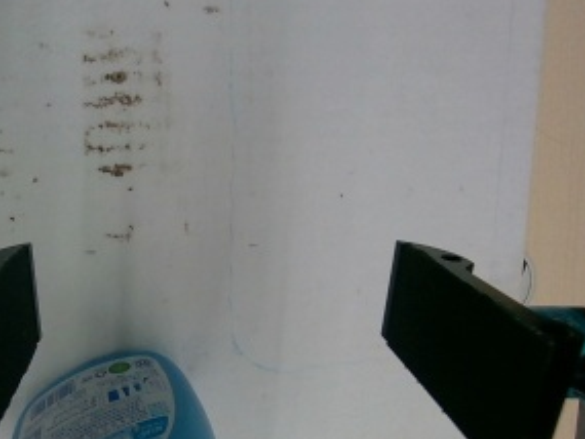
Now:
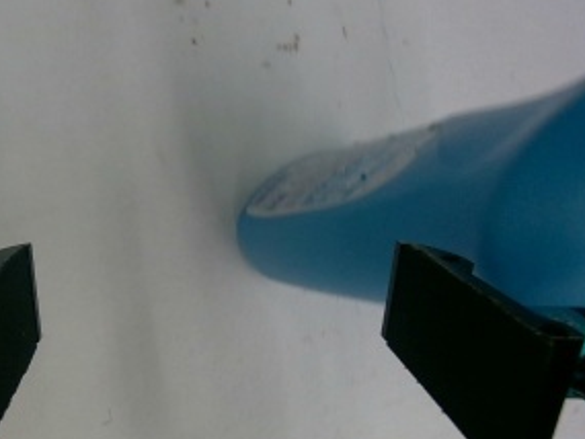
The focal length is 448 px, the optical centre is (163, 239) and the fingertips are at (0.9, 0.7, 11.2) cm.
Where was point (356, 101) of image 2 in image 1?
[185, 299]
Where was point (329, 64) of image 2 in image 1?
[163, 259]
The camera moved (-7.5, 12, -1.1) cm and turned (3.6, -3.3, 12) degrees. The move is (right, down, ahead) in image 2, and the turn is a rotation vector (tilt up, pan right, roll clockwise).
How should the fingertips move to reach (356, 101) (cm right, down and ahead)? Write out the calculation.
Match in image 1: (185, 299)
Lens distortion: small
With the camera's turn undone = (185, 299) rotated by (-3.6, 3.3, -12) degrees = (226, 319)
Disparity in y = 319 - 101 = 218 px
Pixels from centre = 319 - 239 = 80 px
Depth = (focal length · move down - pixels from centre · move ahead) / disparity = (448 · 12 - 80 · (-1.1)) / 218 = (5376 - (-88)) / 218 = 5464 / 218 = 25.1 cm
Right of the camera = (x - centre x) · depth / focal length = (356 - 163) · 25.1 / 448 = 10.8 cm
Down from the camera = (y - centre y) · depth / focal length = (101 - 239) · 25.1 / 448 = -7.7 cm
Offset = (right, down, depth) - fingertips = (10.8, -7.7, 25.1) - (0.9, 0.7, 11.2) = (9.9, -8.4, 13.9) cm
Between the fingers? no
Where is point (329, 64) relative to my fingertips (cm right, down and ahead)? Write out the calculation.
Match in image 1: (163, 259)
Lens distortion: small
With the camera's turn undone = (163, 259) rotated by (-3.6, 3.3, -12) degrees = (196, 284)
Disparity in y = 284 - 64 = 220 px
Pixels from centre = 284 - 239 = 45 px
Depth = (focal length · move down - pixels from centre · move ahead) / disparity = (448 · 12 - 45 · (-1.1)) / 220 = (5376 - (-49.5)) / 220 = 5425.5 / 220 = 24.7 cm
Right of the camera = (x - centre x) · depth / focal length = (329 - 163) · 24.7 / 448 = 9.2 cm
Down from the camera = (y - centre y) · depth / focal length = (64 - 239) · 24.7 / 448 = -9.6 cm
Offset = (right, down, depth) - fingertips = (9.2, -9.6, 24.7) - (0.9, 0.7, 11.2) = (8.3, -10.3, 13.5) cm
Between the fingers? no
